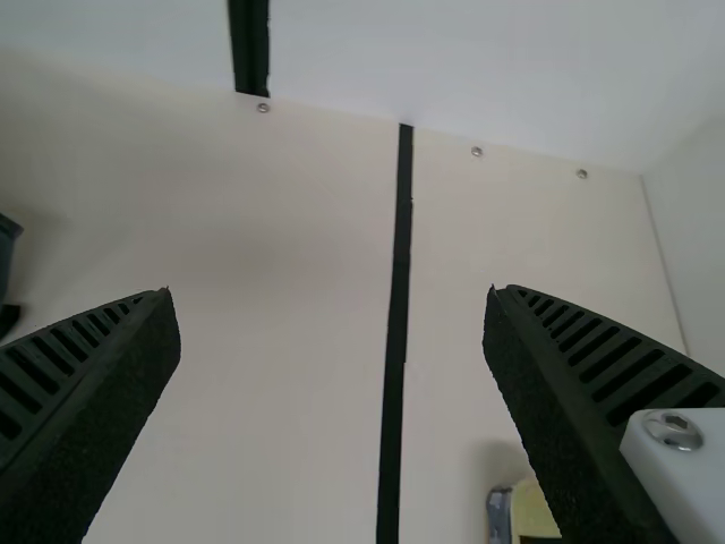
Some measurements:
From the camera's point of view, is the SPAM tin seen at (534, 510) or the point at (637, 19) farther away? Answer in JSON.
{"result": "point at (637, 19)"}
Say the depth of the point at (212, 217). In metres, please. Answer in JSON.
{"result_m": 0.428}
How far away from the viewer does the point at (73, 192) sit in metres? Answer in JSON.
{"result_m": 0.412}
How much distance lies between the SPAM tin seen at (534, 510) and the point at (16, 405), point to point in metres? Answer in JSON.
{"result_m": 0.340}
